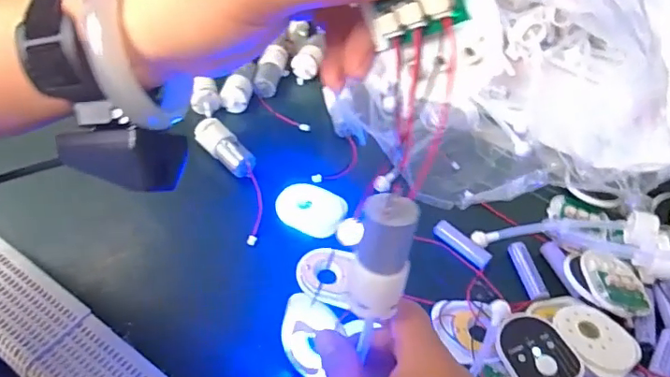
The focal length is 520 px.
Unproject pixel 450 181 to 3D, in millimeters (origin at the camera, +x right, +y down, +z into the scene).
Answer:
(108, -7, 497)

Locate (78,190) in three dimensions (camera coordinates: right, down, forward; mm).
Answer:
(-252, 2, 502)

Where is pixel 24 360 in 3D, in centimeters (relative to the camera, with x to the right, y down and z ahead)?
(-20.8, 11.5, 33.8)

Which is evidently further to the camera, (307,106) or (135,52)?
(307,106)

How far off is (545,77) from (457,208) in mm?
186

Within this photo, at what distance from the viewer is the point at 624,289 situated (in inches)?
15.80

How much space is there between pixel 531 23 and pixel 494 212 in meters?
0.212

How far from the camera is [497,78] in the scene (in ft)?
1.813

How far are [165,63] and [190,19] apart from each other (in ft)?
0.103

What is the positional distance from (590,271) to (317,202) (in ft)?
0.734

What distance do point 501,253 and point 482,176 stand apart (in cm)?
8.3

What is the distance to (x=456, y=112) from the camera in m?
0.527

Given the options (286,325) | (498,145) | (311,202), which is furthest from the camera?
(498,145)

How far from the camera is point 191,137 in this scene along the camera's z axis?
48.0cm

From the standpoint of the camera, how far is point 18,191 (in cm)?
48.6

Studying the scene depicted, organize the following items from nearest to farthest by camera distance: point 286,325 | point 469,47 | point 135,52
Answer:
point 469,47 < point 135,52 < point 286,325

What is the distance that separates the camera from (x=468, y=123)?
0.530 meters

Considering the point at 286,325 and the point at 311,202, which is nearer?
the point at 286,325

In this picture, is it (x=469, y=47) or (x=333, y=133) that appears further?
(x=333, y=133)

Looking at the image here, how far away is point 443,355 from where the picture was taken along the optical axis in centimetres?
25.5

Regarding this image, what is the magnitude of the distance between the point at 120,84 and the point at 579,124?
447mm

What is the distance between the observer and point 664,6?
436mm

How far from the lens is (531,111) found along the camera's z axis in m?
0.546
